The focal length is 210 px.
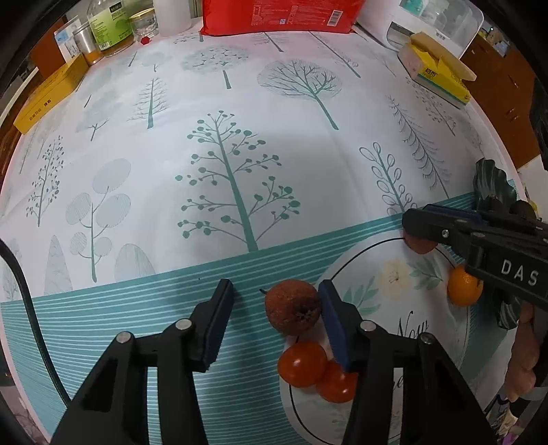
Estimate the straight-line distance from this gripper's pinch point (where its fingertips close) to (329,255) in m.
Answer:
0.043

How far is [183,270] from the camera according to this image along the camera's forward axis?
0.123m

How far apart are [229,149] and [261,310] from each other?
11.6cm

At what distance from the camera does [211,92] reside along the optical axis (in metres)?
0.165

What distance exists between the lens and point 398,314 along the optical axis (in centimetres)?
12.8

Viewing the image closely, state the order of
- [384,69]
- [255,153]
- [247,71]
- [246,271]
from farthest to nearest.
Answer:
1. [384,69]
2. [247,71]
3. [255,153]
4. [246,271]

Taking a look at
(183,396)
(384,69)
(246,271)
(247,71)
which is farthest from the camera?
(384,69)

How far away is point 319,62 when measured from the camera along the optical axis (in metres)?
0.197

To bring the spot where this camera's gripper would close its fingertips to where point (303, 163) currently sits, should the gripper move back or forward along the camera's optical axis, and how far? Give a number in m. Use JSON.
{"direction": "forward", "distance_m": 0.020}

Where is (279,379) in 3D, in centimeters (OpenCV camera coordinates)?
(0.4, 9.4, 11.1)

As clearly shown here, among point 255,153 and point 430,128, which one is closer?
point 255,153

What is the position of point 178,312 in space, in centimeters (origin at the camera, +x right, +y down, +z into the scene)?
(-5.9, 5.1, 11.6)

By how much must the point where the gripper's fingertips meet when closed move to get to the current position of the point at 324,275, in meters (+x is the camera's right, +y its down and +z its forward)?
(0.033, -0.007, 0.001)

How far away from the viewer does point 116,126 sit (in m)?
0.148

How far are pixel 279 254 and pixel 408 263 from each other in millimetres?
102

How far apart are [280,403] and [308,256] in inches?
4.07

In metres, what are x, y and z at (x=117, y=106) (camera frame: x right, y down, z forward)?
(-0.174, -0.141, 0.155)

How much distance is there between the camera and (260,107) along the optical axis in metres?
0.163

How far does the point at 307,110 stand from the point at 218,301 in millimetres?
172

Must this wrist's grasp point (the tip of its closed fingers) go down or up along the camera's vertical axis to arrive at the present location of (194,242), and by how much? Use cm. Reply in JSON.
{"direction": "up", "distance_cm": 2.8}

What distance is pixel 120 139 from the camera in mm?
144

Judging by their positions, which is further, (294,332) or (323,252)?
(323,252)

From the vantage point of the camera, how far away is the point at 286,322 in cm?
9.8

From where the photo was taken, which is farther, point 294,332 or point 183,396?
point 294,332

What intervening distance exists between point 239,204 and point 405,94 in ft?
0.911

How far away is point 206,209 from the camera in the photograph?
0.443 ft

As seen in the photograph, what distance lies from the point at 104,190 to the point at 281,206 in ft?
0.480
